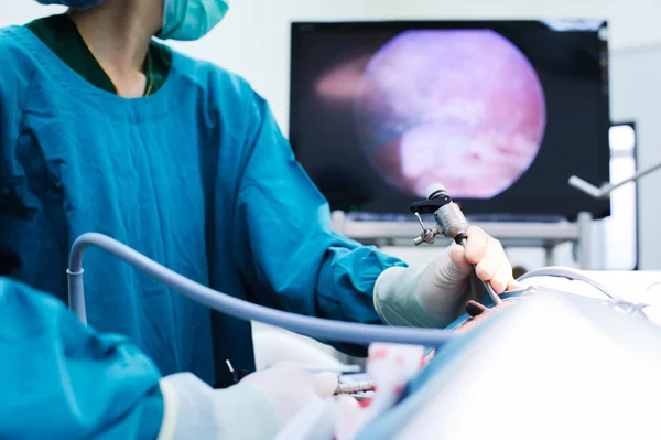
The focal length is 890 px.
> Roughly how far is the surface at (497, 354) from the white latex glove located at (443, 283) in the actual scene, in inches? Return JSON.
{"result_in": 16.3}
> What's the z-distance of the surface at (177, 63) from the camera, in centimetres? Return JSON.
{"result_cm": 141.3}
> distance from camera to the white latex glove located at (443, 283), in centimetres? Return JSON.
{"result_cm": 113.2}
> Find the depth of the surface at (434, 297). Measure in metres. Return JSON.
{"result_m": 1.142}
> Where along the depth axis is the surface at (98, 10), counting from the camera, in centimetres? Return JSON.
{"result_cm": 131.6}
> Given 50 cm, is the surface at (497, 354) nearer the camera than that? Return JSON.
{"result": false}
